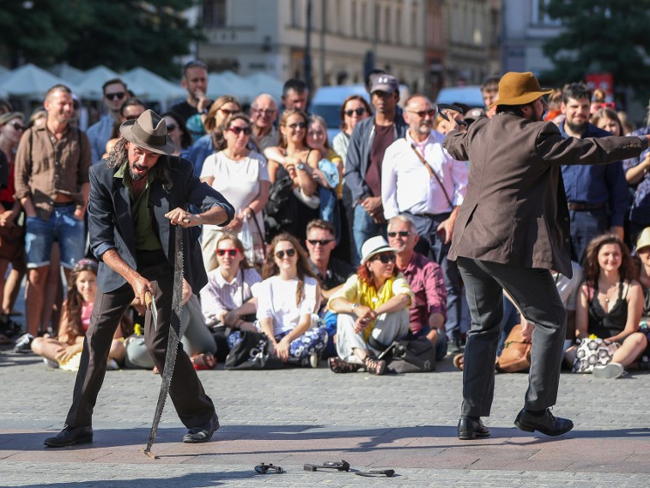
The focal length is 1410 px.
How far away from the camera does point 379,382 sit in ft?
32.8

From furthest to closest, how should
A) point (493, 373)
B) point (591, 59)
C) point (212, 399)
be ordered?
point (591, 59)
point (212, 399)
point (493, 373)

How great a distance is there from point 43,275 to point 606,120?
498cm

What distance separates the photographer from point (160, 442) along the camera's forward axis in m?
7.71

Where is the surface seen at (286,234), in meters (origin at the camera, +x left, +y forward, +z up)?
(0.31, 11.43, 0.08)

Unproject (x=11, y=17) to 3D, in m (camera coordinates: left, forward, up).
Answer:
(8.03, 36.14, 5.80)

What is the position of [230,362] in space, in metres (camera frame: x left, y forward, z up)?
(0.71, 10.66, -0.90)

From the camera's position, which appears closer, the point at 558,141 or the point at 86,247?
the point at 558,141

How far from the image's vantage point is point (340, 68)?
7556cm

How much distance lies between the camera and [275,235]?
11985mm

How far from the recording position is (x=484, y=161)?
753 centimetres

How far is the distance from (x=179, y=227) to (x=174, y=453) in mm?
1188

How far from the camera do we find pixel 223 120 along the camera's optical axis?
470 inches

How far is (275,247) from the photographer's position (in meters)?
11.2

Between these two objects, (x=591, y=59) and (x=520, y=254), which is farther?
(x=591, y=59)

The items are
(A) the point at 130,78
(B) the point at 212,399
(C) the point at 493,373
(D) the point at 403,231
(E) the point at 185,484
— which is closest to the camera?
(E) the point at 185,484

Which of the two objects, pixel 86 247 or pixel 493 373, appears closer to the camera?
pixel 493 373

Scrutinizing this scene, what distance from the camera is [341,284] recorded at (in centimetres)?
1187

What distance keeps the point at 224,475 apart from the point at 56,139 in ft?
18.9

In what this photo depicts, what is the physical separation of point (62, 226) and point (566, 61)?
131 ft

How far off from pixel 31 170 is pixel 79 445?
480cm

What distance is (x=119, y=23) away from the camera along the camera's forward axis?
44510mm

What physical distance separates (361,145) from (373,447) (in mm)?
4897
